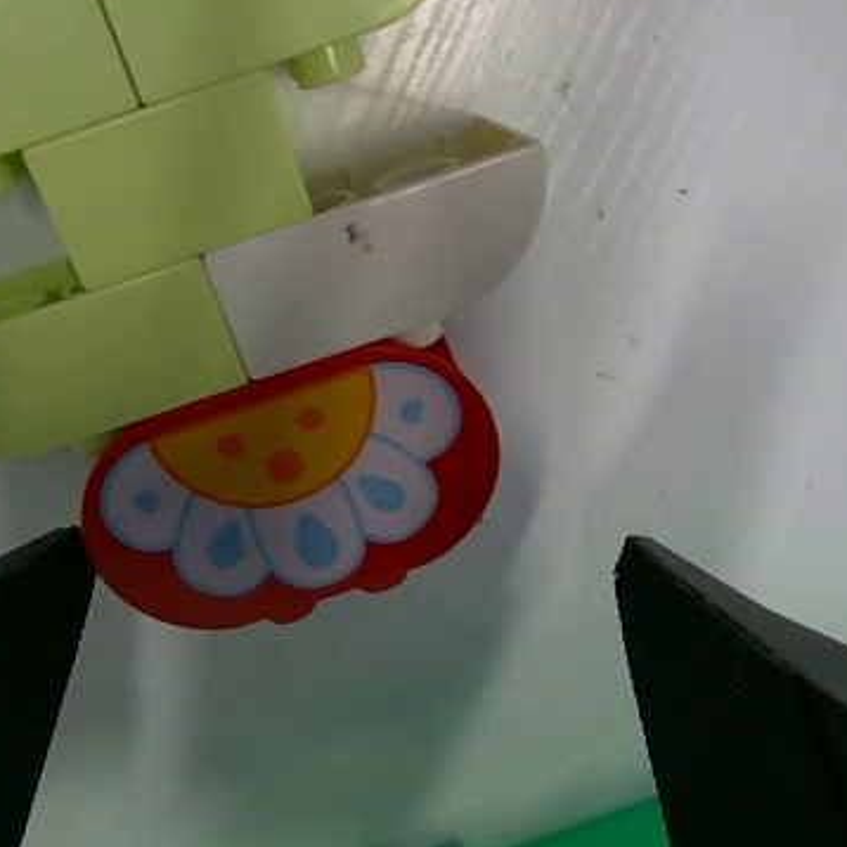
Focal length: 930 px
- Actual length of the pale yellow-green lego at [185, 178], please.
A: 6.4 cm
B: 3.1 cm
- B
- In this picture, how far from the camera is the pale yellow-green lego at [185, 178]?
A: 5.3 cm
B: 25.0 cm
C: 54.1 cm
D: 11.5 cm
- D
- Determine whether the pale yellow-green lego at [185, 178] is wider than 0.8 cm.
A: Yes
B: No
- A
